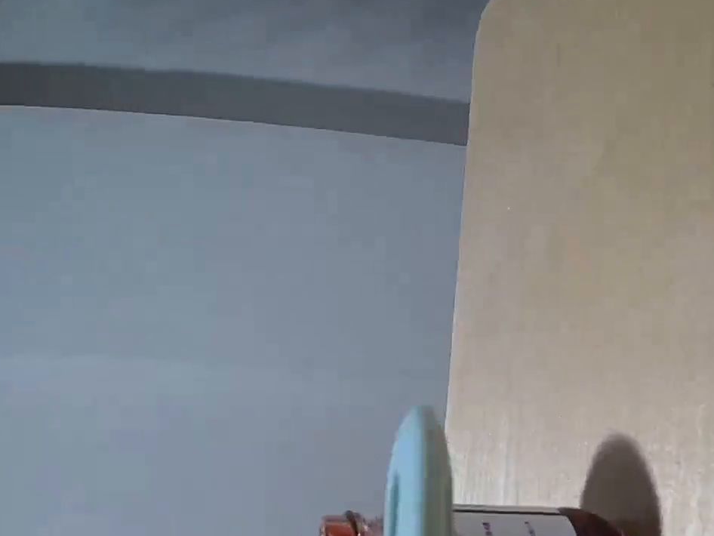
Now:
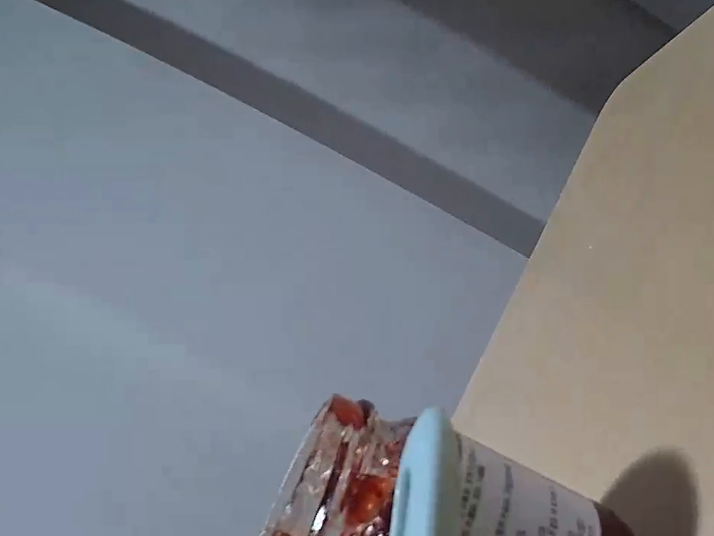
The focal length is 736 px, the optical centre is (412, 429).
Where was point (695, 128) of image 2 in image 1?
[558, 79]
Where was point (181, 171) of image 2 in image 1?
[116, 203]
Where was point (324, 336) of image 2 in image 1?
[311, 301]
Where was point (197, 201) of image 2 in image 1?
[143, 225]
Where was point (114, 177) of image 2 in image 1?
[57, 235]
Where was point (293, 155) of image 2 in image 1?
[211, 143]
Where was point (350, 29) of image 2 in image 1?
out of view
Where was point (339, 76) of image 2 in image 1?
[222, 44]
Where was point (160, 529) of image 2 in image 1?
[239, 532]
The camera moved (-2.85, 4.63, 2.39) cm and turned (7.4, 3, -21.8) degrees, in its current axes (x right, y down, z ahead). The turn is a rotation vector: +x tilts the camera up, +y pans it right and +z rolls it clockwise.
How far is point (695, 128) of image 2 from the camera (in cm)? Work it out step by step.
In image 1: (558, 79)
Lens distortion: too large to triangulate
Depth ≈ 28.9 cm
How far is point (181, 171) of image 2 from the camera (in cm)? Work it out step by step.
In image 1: (116, 203)
Lens distortion: too large to triangulate
Depth ≈ 146.4 cm
